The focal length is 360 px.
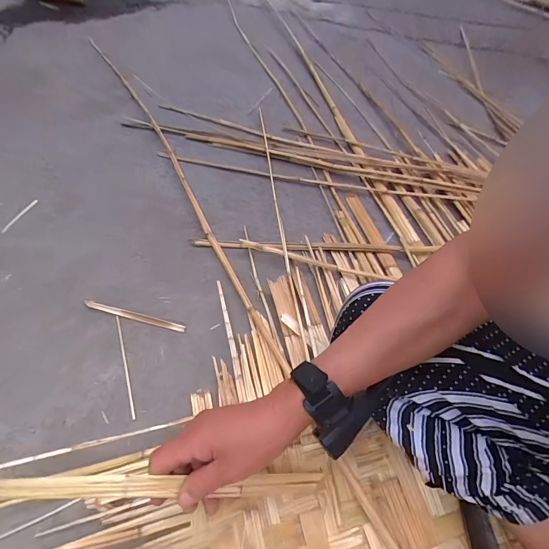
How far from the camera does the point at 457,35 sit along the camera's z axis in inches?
44.62

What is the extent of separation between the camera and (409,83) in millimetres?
918

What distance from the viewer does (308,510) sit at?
1.299 ft

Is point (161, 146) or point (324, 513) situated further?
point (161, 146)

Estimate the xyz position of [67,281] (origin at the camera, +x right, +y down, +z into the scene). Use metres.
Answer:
(-0.322, 0.011, 0.560)

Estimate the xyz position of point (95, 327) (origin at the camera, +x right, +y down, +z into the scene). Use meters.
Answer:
(-0.258, 0.077, 0.521)

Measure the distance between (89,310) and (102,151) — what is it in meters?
0.366

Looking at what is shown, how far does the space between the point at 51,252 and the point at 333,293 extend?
0.464 meters

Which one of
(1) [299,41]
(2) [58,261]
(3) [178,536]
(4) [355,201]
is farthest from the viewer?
(1) [299,41]

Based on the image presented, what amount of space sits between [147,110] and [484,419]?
0.878 meters

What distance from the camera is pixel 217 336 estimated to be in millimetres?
516

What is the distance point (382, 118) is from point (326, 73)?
254 mm

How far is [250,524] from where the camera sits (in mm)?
387

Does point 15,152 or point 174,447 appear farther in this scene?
point 15,152

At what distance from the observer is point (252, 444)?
309 mm

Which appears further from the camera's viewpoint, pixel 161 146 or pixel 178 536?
pixel 161 146

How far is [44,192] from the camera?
671 millimetres

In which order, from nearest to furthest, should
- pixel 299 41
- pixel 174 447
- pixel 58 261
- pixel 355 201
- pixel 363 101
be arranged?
pixel 174 447
pixel 58 261
pixel 355 201
pixel 363 101
pixel 299 41

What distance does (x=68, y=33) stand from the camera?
0.942 meters

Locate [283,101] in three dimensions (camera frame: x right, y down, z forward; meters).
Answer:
(0.022, -0.423, 0.883)

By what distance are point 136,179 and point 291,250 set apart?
347 millimetres

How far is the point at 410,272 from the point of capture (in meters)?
0.348

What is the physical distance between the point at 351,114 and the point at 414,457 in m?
0.767
